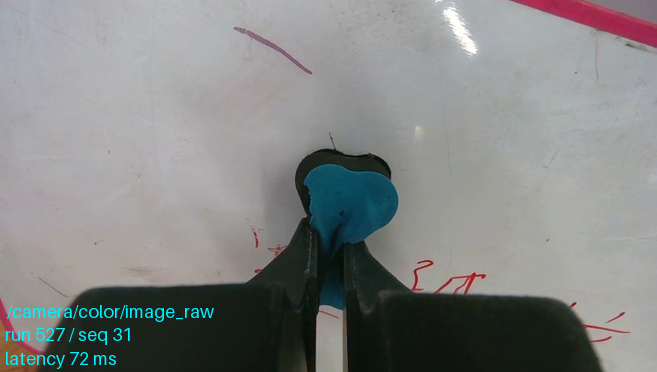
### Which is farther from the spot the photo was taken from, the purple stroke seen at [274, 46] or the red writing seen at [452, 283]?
The red writing

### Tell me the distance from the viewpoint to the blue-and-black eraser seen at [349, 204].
Approximately 4.7 inches

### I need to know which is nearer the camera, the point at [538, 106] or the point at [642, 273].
The point at [538, 106]

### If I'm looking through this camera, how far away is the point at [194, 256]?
Approximately 6.6 inches

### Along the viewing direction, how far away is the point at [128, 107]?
Approximately 5.2 inches

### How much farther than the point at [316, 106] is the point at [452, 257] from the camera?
Approximately 1.1 inches

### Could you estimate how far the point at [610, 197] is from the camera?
Approximately 5.3 inches

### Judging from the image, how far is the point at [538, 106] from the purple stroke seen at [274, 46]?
Approximately 3.8 inches

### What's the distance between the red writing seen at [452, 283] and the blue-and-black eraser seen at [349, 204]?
Approximately 3.2 inches

